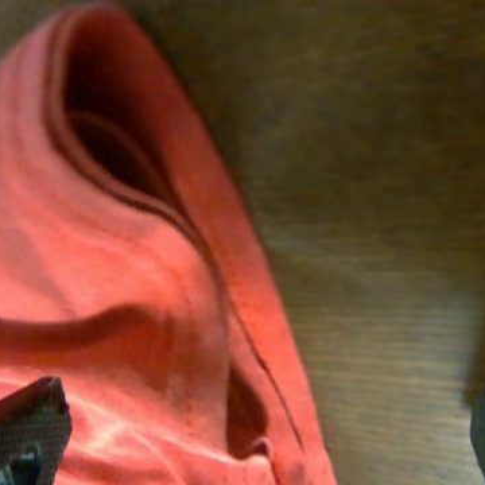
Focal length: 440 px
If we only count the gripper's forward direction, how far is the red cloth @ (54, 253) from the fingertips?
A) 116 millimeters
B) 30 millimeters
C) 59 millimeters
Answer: B
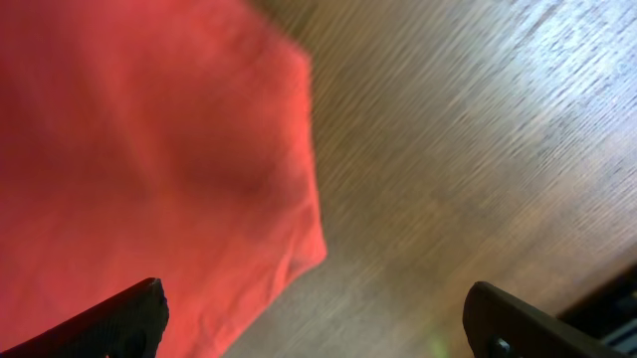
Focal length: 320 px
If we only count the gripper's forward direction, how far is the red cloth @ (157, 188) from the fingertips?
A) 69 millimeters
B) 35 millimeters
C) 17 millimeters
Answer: A
